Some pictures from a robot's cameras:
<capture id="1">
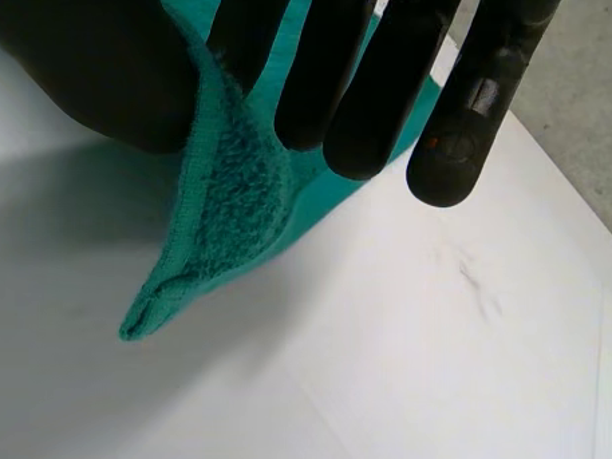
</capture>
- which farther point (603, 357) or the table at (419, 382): point (603, 357)
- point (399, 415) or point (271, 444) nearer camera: point (271, 444)
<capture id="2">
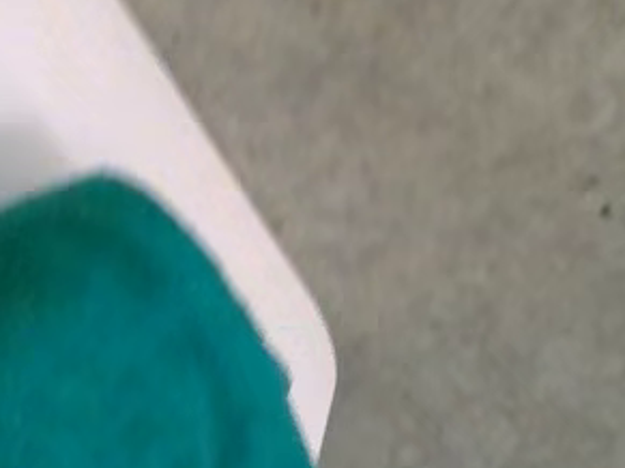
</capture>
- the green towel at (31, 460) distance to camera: 20.7 centimeters
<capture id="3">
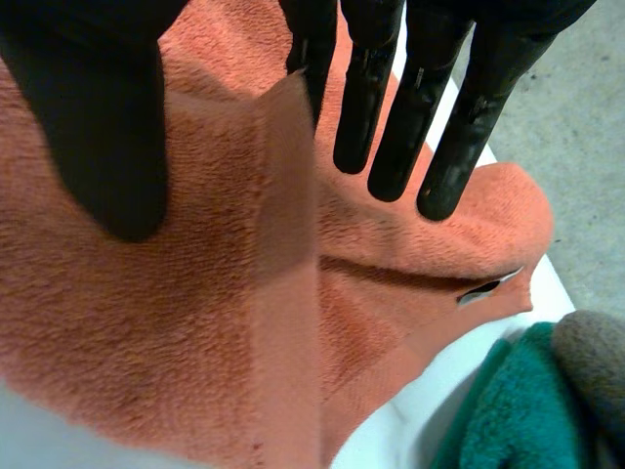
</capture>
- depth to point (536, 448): 12.7 centimeters
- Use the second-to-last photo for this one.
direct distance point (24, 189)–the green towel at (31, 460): 18.3 centimeters
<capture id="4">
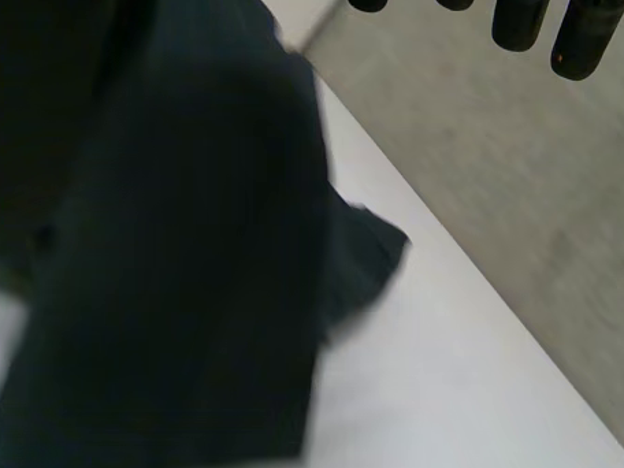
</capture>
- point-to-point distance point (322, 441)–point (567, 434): 34.6 centimeters
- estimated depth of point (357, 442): 35.2 centimeters
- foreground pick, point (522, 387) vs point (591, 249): point (522, 387)
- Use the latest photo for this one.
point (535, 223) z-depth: 71.2 centimeters
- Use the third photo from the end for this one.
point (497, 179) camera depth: 56.7 centimeters
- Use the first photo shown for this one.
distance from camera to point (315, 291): 21.5 centimeters
